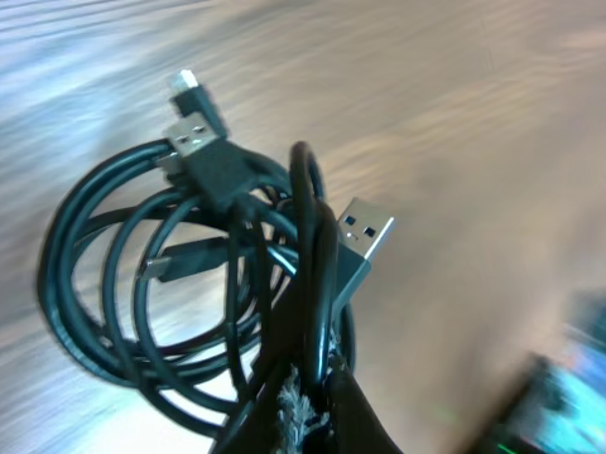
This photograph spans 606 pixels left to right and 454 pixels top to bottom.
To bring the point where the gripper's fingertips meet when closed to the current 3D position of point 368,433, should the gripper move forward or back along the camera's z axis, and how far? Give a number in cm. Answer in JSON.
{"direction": "back", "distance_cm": 3.6}

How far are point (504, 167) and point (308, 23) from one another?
0.911 ft

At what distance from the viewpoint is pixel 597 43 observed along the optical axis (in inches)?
21.45

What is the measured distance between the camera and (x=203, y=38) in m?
0.253

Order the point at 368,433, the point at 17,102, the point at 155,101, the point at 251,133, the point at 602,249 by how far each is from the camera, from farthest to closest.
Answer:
the point at 602,249, the point at 251,133, the point at 155,101, the point at 17,102, the point at 368,433

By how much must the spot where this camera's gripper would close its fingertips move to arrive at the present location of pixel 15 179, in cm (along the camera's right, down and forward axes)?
(-14.6, -5.8, 11.4)

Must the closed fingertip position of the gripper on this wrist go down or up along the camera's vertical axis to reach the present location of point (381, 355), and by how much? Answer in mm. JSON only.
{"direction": "down", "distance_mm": 81}

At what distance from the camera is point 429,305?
0.395 metres

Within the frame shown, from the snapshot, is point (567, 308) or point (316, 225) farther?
point (567, 308)

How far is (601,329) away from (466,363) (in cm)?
29.7

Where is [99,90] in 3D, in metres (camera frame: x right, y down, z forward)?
(-0.110, -0.074, 0.225)

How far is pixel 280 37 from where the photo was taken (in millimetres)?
282

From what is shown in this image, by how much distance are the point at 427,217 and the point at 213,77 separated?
0.747 feet

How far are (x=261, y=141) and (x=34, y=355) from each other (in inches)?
7.08

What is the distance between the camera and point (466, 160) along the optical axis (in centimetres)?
40.6

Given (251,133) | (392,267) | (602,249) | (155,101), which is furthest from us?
(602,249)

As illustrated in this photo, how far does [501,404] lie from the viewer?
48.6 cm

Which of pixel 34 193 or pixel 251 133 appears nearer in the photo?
pixel 34 193

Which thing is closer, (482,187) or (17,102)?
(17,102)

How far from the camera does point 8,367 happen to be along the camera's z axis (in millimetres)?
214

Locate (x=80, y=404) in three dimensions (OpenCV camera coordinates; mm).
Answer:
(-125, 100, 234)

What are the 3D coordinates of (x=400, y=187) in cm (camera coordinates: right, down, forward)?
(8.6, -3.5, 35.8)

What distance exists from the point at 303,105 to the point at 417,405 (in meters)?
0.303

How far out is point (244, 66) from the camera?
0.883 feet

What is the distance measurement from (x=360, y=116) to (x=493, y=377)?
350 millimetres

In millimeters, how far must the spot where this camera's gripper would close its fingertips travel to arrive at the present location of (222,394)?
212

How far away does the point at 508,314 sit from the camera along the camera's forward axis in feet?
1.562
